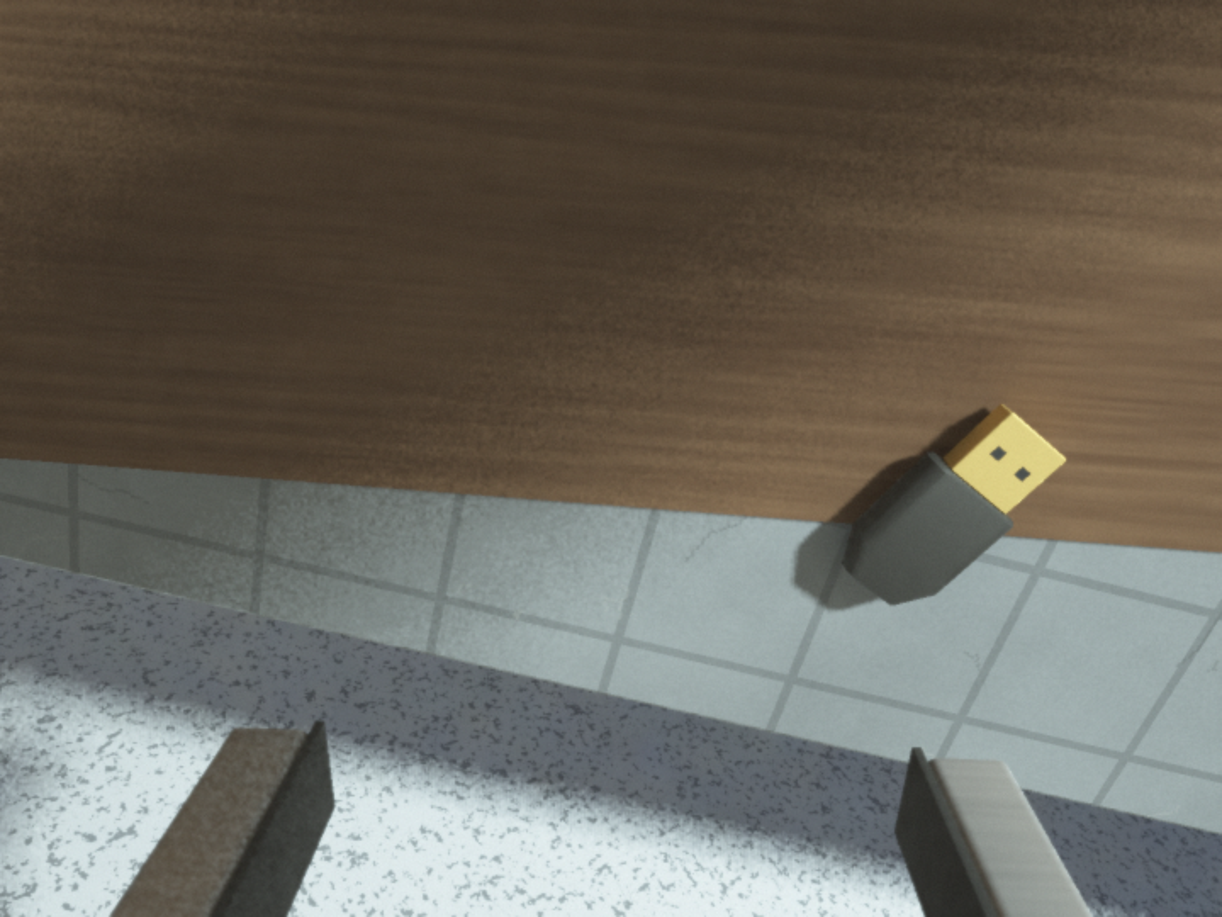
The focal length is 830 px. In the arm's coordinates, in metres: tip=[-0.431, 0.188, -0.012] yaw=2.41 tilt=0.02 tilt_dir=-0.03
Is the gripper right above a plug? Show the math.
Plug: at (947, 510)
Spot straight below the gripper: (628, 529)
Error right in the image ≈ 0.049 m
Error up in the image ≈ 0.010 m
Image right, in the arm's axes = (cos(yaw), sin(yaw)) = (cos(2.41), sin(2.41)) = (-0.744, 0.668)
Image up, in the arm's axes = (-sin(yaw), cos(yaw)) = (-0.668, -0.744)
Move = error right × image right + error up × image up = 0.049 × (-0.744, 0.668) + 0.010 × (-0.668, -0.744) = (-0.043, 0.025) m
New position = tip + move = (-0.431, 0.188) + (-0.043, 0.025) = (-0.474, 0.213) m
Distance to move = √((-0.043)² + 0.025²) = 0.050 m
Lined up (within 0.02 m)? 0.050 ≥ 0.02, so no
